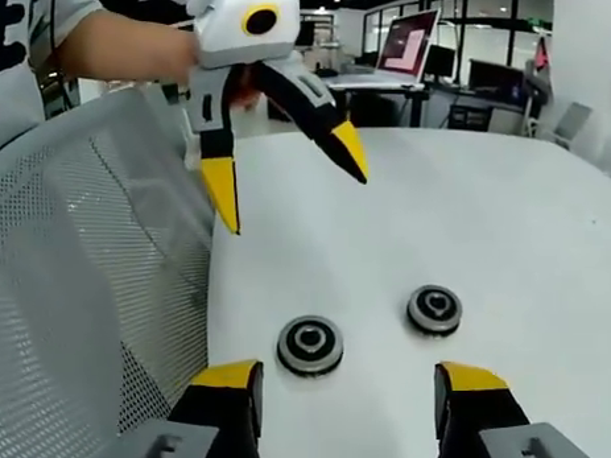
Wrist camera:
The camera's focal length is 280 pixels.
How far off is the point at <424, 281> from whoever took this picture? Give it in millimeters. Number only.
228
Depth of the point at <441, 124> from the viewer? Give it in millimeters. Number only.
1893
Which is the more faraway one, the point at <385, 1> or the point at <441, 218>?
point at <385, 1>
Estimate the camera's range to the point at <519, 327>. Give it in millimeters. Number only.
173
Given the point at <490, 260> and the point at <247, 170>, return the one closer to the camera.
point at <490, 260>
